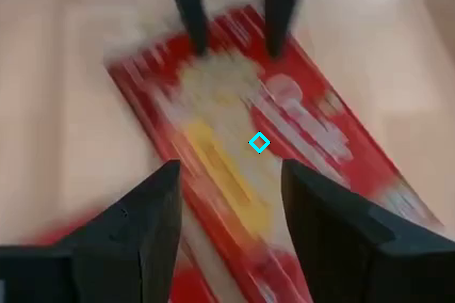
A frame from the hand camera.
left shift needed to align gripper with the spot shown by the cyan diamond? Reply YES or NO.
NO
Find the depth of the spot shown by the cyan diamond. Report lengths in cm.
17.7 cm
